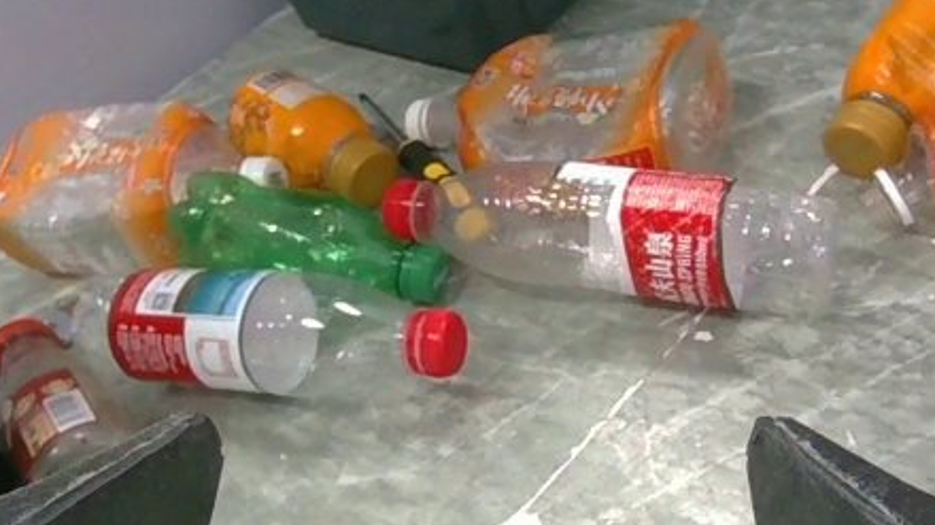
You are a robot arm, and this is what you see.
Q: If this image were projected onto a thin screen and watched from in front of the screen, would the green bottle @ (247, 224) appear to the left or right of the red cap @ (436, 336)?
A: left
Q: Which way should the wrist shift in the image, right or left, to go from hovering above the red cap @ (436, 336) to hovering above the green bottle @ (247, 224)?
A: left
